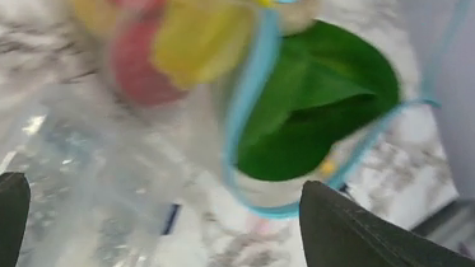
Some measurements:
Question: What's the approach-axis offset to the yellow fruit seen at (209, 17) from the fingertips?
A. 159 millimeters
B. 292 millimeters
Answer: A. 159 millimeters

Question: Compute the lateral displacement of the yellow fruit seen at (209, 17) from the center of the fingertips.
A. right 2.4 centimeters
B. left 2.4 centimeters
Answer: A. right 2.4 centimeters

